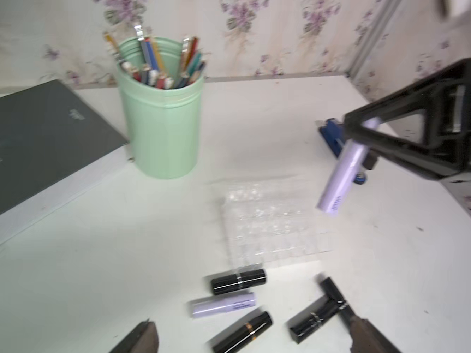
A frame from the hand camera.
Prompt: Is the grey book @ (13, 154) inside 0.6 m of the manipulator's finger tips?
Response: Yes

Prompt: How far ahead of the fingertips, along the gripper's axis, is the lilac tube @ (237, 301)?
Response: In the pointing direction, the distance still to close between the jaws and the lilac tube @ (237, 301) is 0.153 m.

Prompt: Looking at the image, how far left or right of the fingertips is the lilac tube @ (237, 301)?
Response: Relative to the jaws, the side-to-side position of the lilac tube @ (237, 301) is 0.023 m left.

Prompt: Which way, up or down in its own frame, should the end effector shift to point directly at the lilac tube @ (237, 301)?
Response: In gripper coordinates, the vertical direction toward the lilac tube @ (237, 301) is down.

